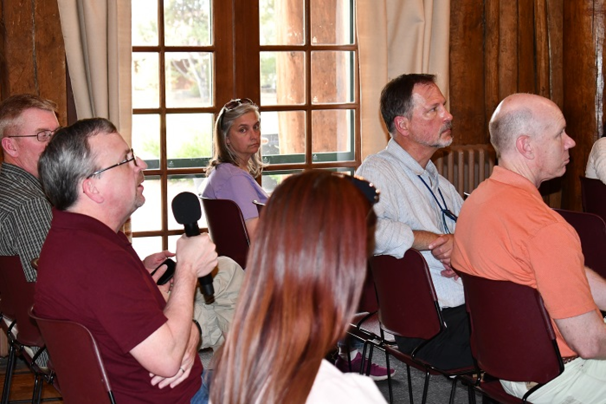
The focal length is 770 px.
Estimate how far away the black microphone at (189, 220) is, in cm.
236.9
